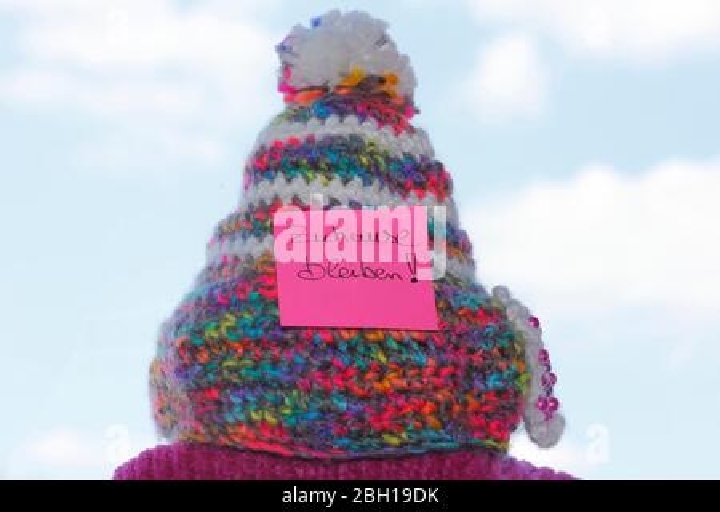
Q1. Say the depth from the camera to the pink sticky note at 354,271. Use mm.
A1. About 1256 millimeters

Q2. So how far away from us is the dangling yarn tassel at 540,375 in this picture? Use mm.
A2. About 1301 millimeters

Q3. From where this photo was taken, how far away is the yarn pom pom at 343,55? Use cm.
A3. About 130.7 centimeters

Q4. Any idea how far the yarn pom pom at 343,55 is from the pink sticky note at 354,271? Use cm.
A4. About 15.1 centimeters

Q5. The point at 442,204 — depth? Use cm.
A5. About 130.2 centimeters

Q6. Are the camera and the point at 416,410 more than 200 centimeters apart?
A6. No

